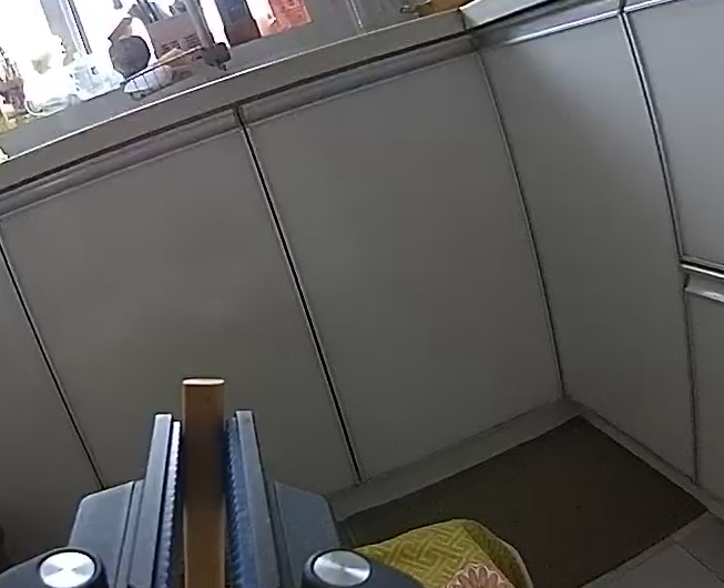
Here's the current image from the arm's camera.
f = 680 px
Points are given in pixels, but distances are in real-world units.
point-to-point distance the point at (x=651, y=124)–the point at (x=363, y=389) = 61.3 cm
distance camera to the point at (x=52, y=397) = 96.9 cm
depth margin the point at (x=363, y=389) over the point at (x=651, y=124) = 38.0 cm
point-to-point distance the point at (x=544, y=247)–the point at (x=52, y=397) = 82.5 cm
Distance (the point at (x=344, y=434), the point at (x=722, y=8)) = 84.2 cm
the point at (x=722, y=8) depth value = 54.2 cm
